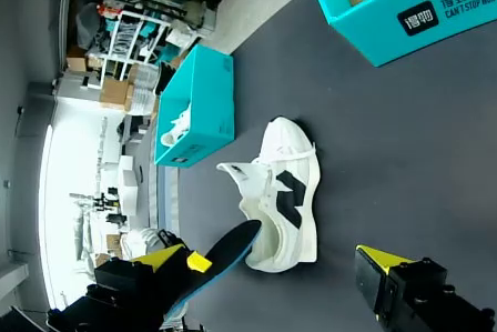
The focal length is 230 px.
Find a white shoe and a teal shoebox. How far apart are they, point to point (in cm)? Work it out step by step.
White shoe: at (276, 184), depth ≈ 38.8 cm
Teal shoebox: at (201, 86), depth ≈ 60.3 cm
Offset across the image ≈ 32.5 cm
Depth offset = 60.3 − 38.8 = 21.5 cm
Total distance = √(offset across the image² + depth offset²) = √(32.5² + 21.5²) = 39.0 cm
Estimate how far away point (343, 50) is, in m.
0.398
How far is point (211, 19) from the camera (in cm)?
283.2
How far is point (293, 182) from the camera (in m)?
0.401
